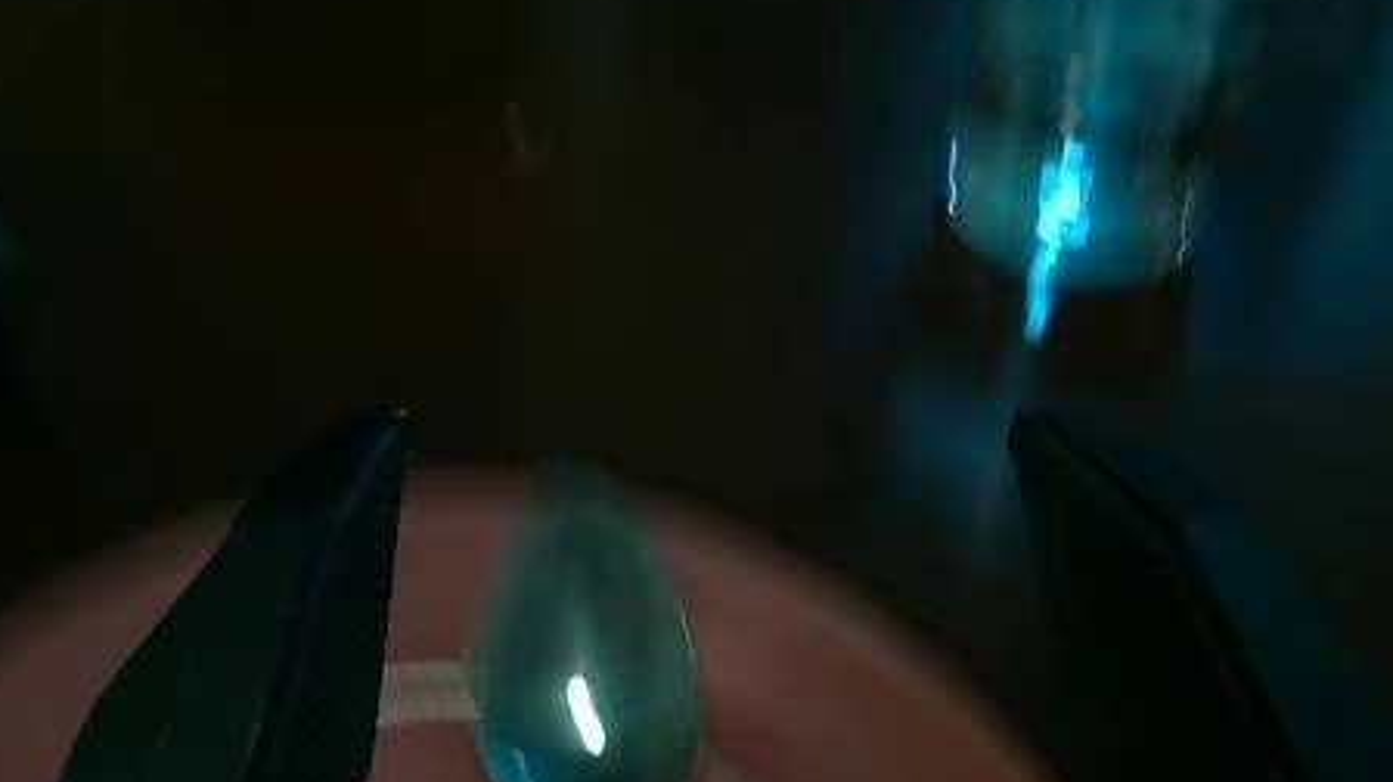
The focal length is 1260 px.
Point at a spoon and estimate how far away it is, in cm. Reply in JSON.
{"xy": [584, 671], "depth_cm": 19.5}
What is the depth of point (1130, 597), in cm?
8.4
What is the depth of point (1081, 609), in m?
0.092
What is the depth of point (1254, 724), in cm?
7.0
